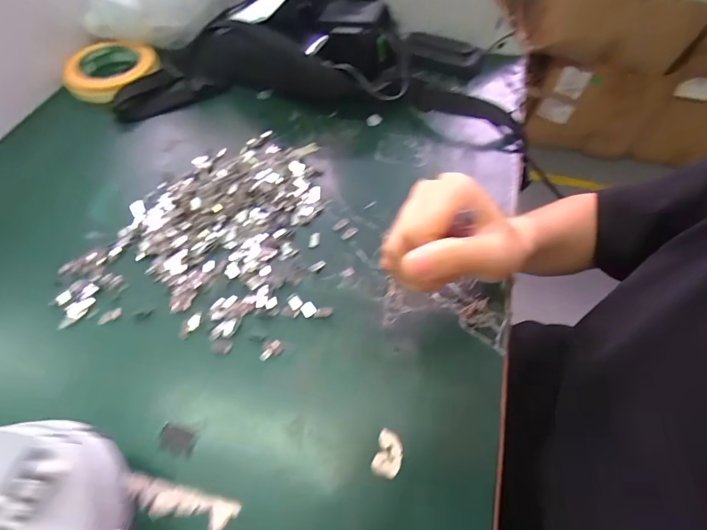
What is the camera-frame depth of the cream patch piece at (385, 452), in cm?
26.5
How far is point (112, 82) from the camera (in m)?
0.50
